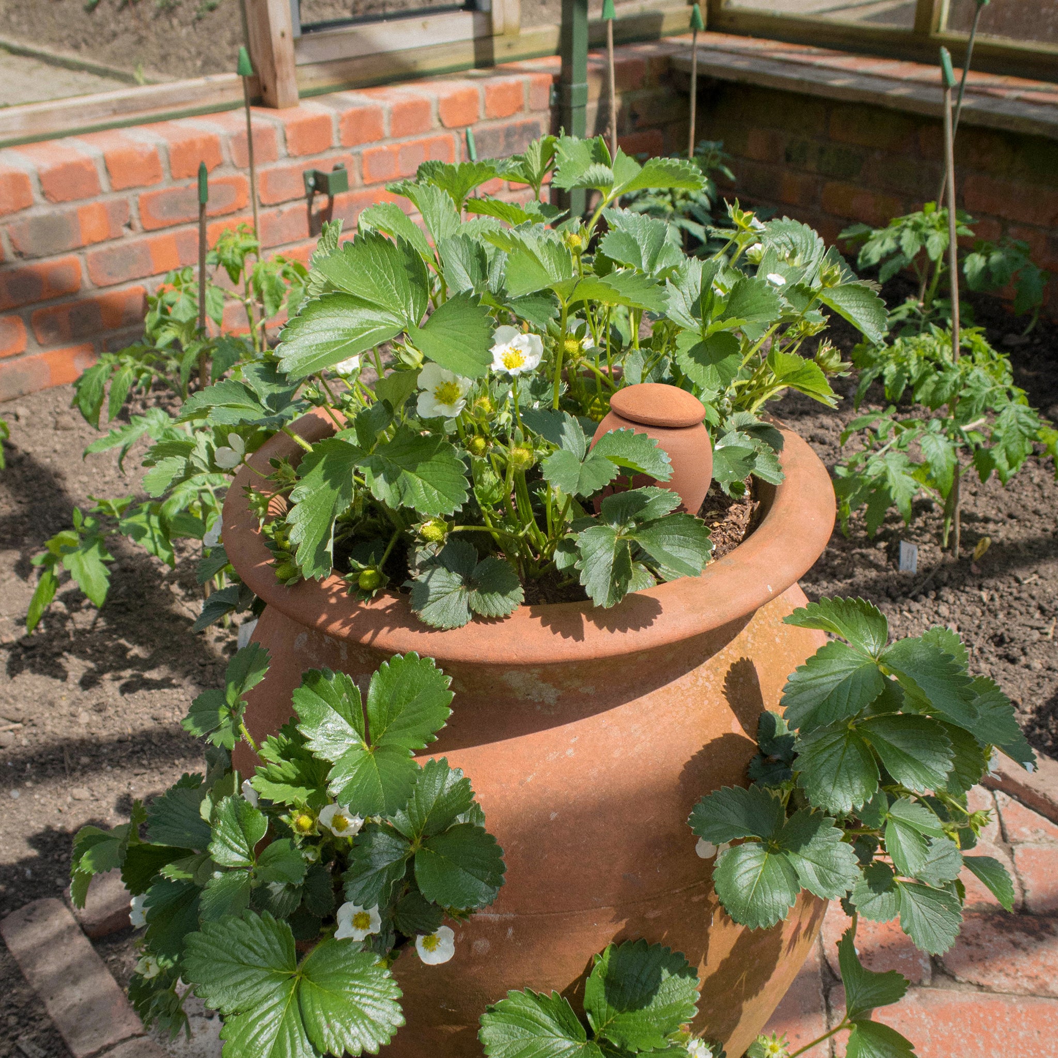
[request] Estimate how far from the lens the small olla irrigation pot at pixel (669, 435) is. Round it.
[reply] 44 in or so.
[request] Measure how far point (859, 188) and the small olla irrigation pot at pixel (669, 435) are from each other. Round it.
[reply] 78 in
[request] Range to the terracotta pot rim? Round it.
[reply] The camera is 43 in from the terracotta pot rim.
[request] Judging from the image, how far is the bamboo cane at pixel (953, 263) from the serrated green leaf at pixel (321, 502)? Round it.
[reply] 48 in
